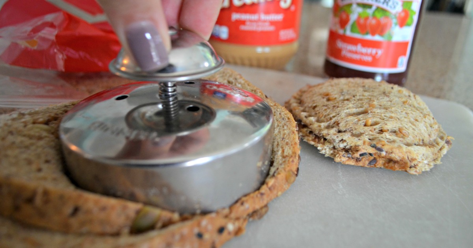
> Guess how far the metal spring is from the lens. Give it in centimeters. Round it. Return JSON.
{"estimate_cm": 19}
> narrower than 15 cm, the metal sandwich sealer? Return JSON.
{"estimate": true}
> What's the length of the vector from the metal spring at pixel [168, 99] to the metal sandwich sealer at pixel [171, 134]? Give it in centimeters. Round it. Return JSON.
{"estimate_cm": 2}
